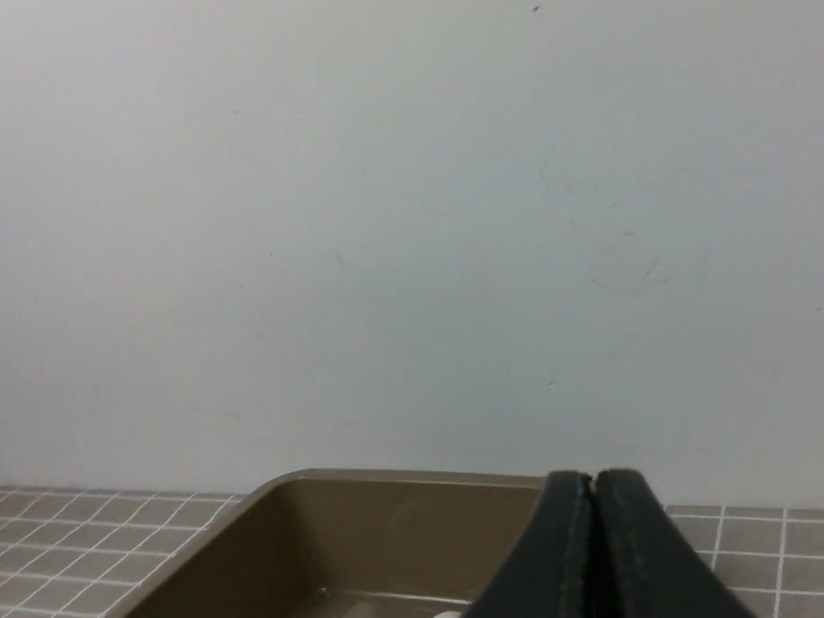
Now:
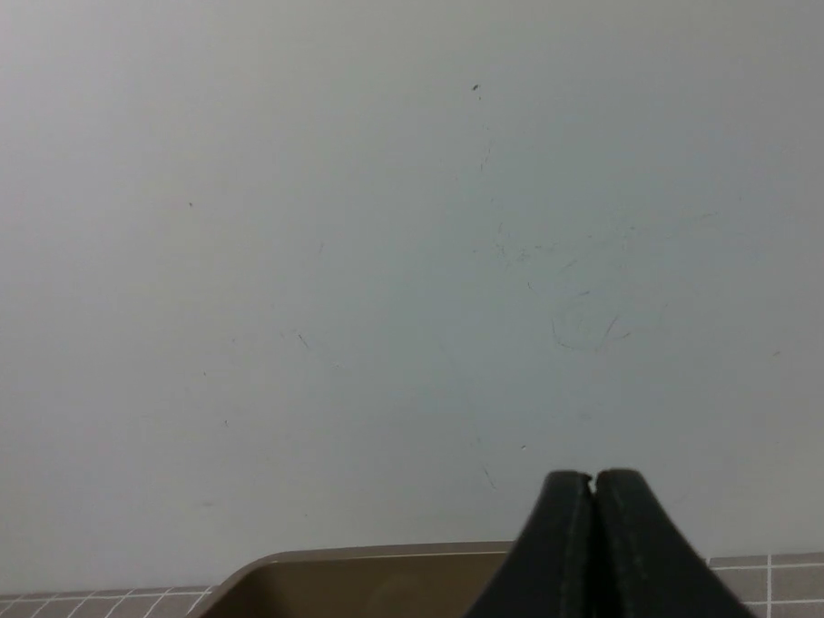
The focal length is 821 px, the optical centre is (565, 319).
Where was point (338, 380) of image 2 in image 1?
[370, 305]
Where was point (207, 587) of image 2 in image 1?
[231, 495]
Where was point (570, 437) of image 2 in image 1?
[597, 379]
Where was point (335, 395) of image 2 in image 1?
[366, 319]
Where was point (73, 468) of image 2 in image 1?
[104, 370]
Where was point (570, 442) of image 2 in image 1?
[597, 384]
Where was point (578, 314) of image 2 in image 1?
[616, 257]
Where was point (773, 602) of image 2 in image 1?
[786, 555]
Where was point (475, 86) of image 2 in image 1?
[530, 14]
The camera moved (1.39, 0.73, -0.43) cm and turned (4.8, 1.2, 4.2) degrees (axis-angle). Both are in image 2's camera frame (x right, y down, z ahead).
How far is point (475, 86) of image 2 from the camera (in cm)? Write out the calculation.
Same point in image 1: (530, 14)
Lens distortion: small
Without the rotation = (530, 14) rotated by (-4.8, -1.2, -4.2) degrees = (495, 94)
Disparity in x = 495 − 475 = 20 px
Pixels from centre = 495 − 565 = -70 px
Depth = (focal length × move right − pixels from centre × move ahead) ÷ disparity = (821 × 1.39 − (-70) × (-0.43)) ÷ 20 = (1141.19 − 30.1) ÷ 20 = 1111.09 ÷ 20 = 55.6 cm
